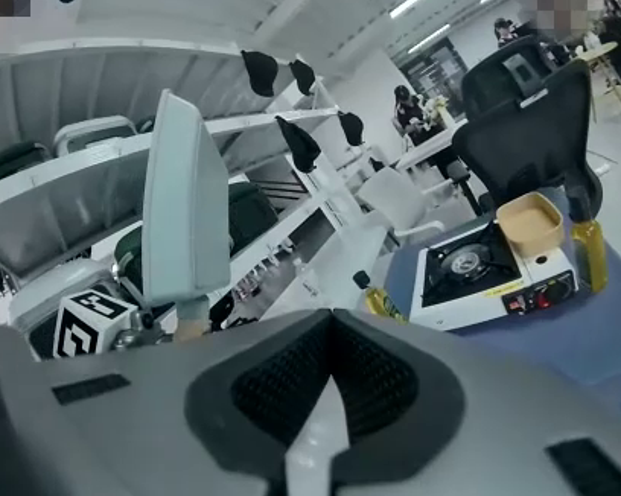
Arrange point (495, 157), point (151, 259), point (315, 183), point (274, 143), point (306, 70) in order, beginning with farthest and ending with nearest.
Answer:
point (315, 183) → point (274, 143) → point (306, 70) → point (495, 157) → point (151, 259)

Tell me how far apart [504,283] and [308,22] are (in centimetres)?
338.1

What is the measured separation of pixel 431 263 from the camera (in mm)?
566

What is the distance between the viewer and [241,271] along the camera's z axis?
0.631m

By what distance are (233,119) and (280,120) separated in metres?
0.238

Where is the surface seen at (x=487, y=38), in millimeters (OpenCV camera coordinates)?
(3675, -4204, 2667)

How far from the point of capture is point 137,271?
549 mm

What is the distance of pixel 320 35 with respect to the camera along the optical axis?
2476mm

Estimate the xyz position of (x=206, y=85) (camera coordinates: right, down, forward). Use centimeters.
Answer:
(-60.4, -85.7, 102.0)

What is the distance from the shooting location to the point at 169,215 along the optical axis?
16.1 centimetres

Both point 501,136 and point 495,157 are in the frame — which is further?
point 495,157

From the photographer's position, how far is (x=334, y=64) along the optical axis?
11.030 feet

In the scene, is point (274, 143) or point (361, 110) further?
point (361, 110)

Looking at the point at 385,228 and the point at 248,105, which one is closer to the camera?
the point at 385,228

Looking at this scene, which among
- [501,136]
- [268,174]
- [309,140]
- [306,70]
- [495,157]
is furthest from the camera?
[268,174]

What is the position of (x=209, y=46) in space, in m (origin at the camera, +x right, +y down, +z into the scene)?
(-0.494, -0.879, 0.758)

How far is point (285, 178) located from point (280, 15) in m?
2.681

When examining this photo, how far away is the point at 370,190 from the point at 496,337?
1136 millimetres

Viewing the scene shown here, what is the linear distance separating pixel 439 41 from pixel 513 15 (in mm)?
1913

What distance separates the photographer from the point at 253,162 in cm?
153.5

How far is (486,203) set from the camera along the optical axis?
3.308 ft

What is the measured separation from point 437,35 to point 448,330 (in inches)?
228.03

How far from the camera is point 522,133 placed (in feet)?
1.510
